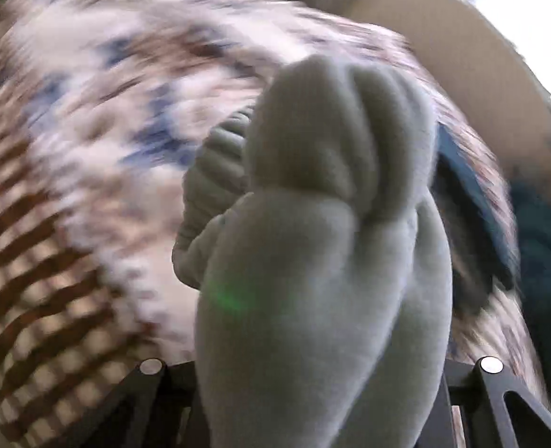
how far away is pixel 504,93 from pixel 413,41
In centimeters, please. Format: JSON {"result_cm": 61.5}
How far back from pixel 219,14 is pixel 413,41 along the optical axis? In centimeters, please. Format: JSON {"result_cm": 82.0}
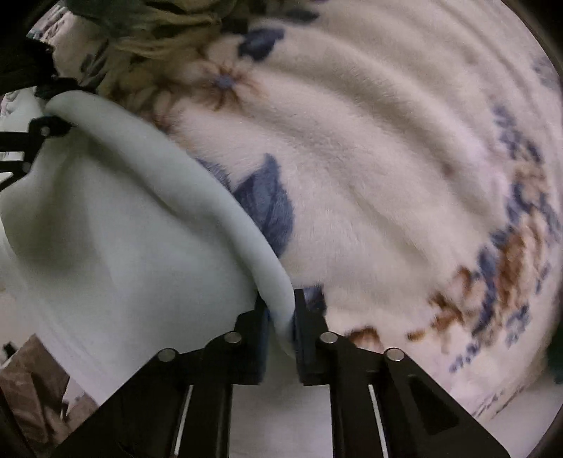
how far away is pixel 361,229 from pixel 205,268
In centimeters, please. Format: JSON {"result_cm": 8.3}
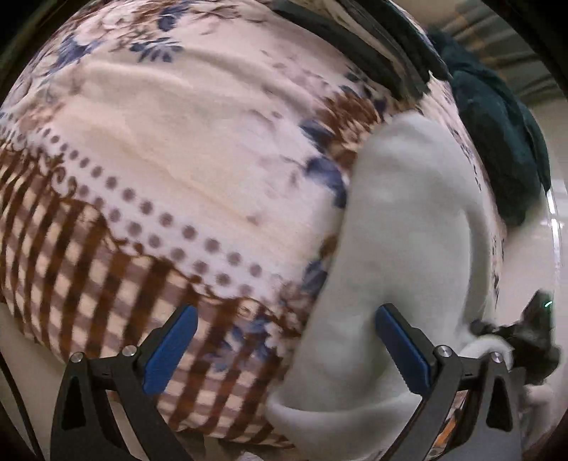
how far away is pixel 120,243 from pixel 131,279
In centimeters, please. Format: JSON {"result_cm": 2.8}
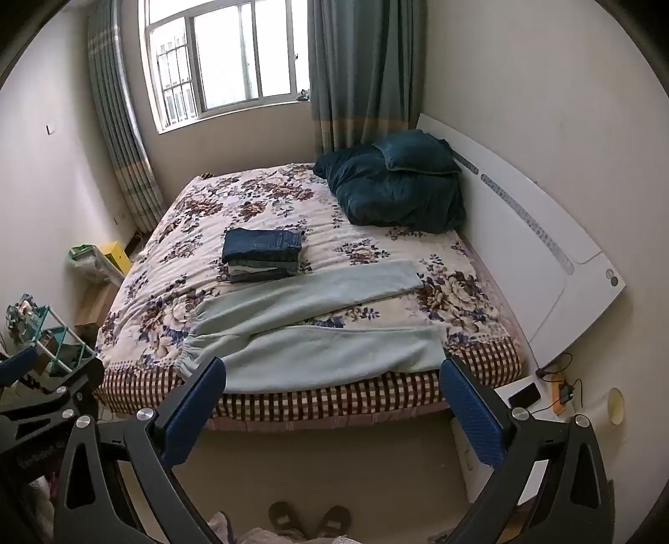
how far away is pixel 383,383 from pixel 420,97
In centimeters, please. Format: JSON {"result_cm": 189.7}
